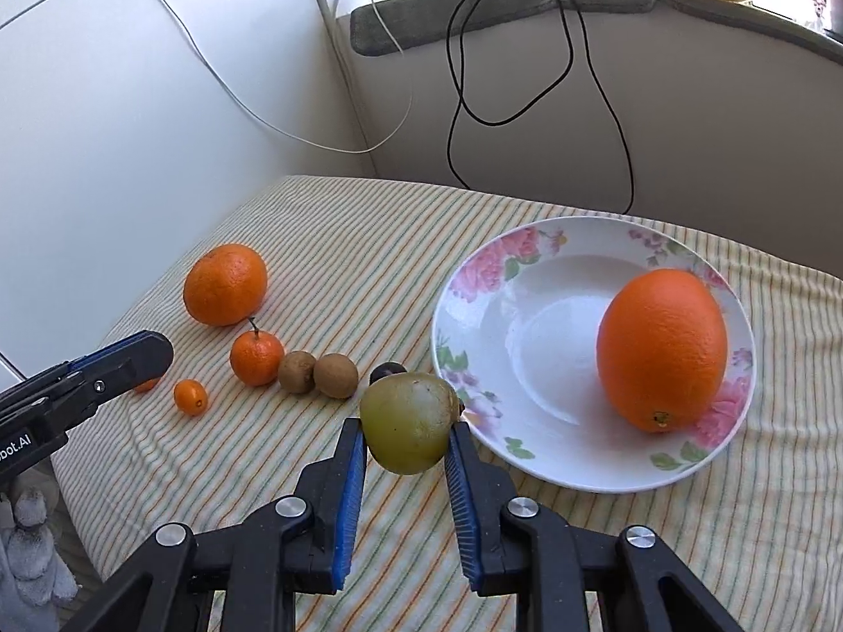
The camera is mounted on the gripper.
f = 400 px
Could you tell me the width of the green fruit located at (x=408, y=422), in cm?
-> 2.7 centimeters
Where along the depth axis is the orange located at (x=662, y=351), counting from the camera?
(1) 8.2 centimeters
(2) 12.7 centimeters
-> (2) 12.7 centimeters
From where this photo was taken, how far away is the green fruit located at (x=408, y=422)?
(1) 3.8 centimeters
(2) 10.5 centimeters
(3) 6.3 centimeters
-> (2) 10.5 centimeters
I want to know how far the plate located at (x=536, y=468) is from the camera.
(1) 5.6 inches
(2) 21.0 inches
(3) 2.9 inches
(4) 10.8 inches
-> (1) 5.6 inches
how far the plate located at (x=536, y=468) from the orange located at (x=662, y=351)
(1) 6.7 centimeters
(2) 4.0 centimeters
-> (1) 6.7 centimeters
